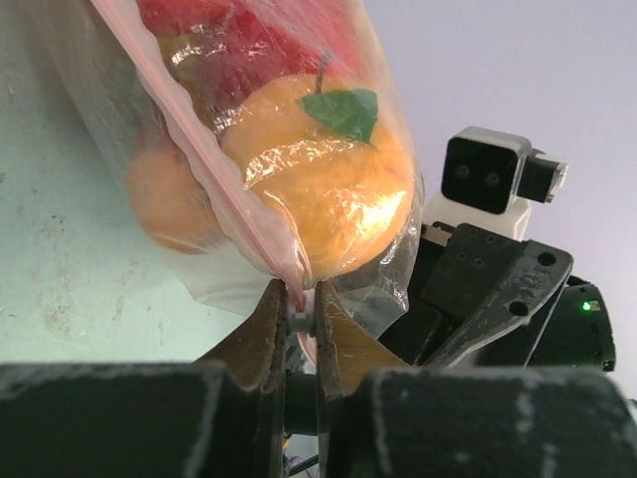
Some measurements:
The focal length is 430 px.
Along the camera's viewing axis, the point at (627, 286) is 68 cm out.
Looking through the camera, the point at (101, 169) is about 19 cm away.
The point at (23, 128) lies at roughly 15 cm from the camera.
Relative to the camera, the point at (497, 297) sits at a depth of 20 cm.
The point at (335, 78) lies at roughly 15 cm from the camera.
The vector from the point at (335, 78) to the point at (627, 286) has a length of 73 cm.
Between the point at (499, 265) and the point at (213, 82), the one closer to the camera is the point at (213, 82).
